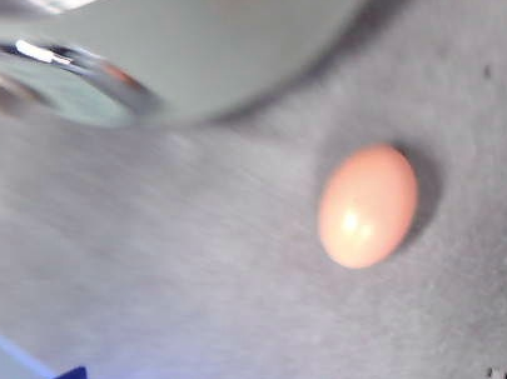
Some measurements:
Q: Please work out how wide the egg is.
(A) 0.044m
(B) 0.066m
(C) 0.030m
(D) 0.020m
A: A
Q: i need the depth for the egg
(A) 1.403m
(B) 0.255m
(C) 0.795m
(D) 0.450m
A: B
